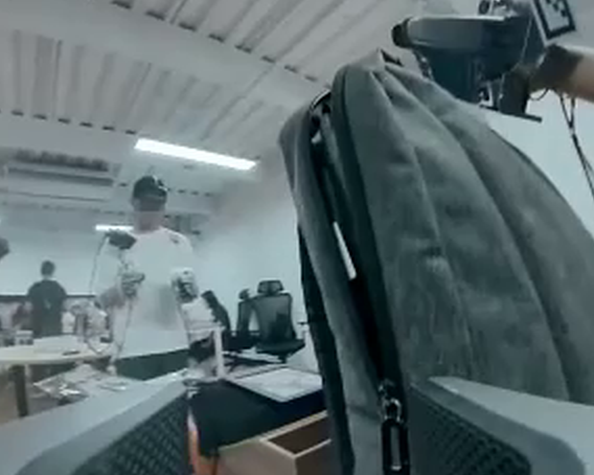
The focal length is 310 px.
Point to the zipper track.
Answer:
(335,250)

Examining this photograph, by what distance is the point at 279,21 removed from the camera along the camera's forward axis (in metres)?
2.116

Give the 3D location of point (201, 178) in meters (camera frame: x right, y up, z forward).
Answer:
(-1.463, 0.893, 4.693)

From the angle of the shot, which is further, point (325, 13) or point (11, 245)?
point (11, 245)

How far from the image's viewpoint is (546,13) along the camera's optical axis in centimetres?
21.7

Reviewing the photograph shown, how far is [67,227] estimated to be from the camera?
4016 millimetres

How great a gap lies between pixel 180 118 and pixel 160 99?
0.383 m

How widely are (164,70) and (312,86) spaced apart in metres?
1.373

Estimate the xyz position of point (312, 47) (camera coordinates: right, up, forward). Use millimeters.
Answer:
(131, 1629, 2437)

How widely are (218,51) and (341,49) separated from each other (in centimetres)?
107.2

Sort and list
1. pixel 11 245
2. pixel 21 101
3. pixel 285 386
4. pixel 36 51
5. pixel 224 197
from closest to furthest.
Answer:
pixel 285 386 < pixel 36 51 < pixel 21 101 < pixel 11 245 < pixel 224 197

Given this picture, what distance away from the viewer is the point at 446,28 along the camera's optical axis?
0.820ft

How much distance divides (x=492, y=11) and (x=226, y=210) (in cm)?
517.8

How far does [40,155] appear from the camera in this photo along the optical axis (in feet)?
10.366

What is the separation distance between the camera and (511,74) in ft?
0.846

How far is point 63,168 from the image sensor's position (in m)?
3.381

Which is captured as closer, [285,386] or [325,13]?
[285,386]

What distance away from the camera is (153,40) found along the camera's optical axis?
1.840 m
